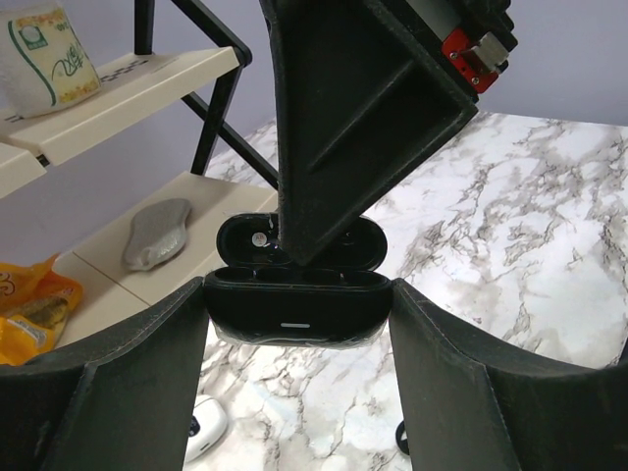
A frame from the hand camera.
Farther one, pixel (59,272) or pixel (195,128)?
pixel (195,128)

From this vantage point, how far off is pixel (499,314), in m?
0.365

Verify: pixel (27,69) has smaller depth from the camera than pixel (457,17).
No.

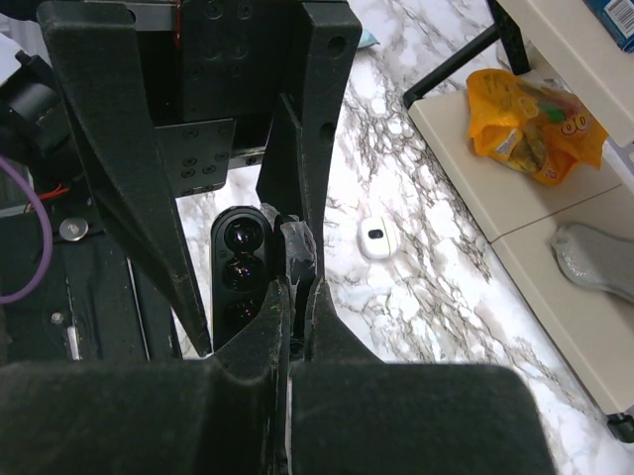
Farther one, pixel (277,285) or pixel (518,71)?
pixel (518,71)

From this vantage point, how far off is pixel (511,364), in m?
0.457

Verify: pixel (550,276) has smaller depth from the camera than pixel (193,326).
No.

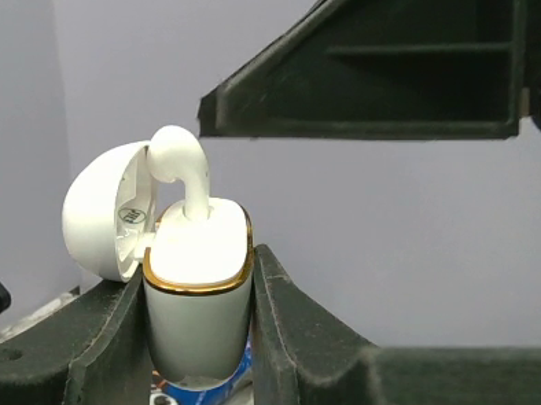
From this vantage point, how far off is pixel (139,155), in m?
0.127

